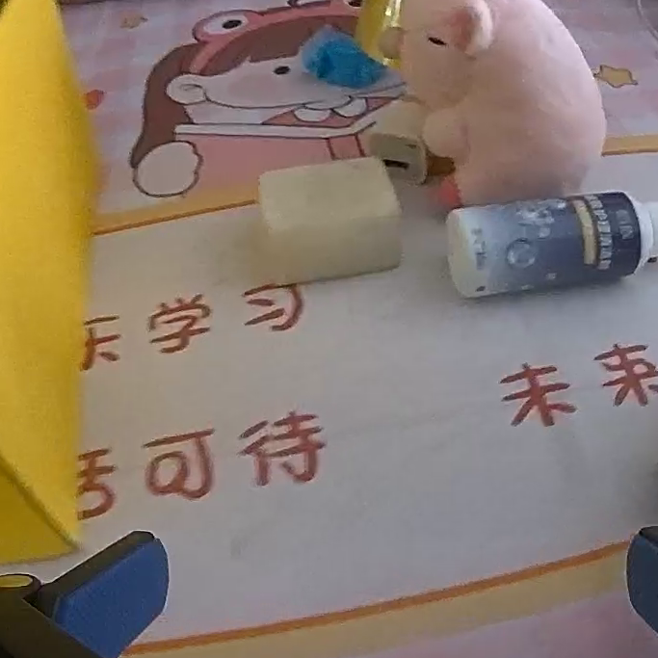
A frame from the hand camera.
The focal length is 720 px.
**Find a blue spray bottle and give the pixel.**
552,241

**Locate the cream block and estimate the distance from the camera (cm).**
330,218, 26.3 cm

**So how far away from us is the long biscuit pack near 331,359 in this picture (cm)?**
I can't tell, because I don't see any long biscuit pack.

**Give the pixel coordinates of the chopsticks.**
I can't spot any chopsticks.

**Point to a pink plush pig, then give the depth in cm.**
495,74, 24.8 cm

